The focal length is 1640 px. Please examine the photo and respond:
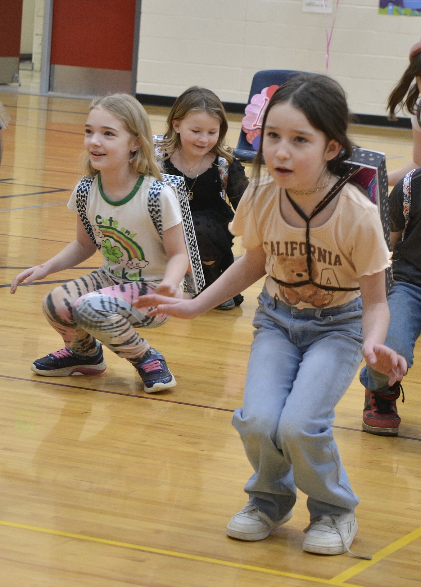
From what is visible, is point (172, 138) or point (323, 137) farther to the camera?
point (172, 138)

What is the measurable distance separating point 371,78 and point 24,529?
51.7 feet

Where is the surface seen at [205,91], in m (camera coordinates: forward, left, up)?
(5.47, 0.02, 0.67)

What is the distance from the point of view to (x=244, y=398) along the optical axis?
107 inches

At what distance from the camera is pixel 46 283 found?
19.0 ft

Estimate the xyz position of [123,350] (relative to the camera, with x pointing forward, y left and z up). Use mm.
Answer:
(4090, 216, -143)

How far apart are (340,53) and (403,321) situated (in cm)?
1424

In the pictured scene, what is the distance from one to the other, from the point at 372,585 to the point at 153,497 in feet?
1.97

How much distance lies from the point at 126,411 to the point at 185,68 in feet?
50.1

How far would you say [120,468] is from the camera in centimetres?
318

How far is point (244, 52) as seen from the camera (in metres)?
18.4

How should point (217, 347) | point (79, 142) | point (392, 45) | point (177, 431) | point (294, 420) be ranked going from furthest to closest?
point (392, 45), point (79, 142), point (217, 347), point (177, 431), point (294, 420)

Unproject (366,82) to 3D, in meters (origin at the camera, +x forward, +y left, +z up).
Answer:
(18.11, -1.72, 2.33)

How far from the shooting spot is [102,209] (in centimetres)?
416

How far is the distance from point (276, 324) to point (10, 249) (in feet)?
12.2

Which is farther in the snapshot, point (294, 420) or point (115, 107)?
point (115, 107)

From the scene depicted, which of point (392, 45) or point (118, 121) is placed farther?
point (392, 45)

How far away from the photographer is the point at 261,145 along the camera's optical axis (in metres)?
2.74

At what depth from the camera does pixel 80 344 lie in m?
4.14

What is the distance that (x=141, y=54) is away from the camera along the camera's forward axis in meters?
19.0

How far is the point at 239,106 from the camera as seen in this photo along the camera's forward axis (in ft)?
62.2

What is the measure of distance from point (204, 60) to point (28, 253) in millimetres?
12534

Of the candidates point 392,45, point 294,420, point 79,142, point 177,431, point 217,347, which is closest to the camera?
point 294,420
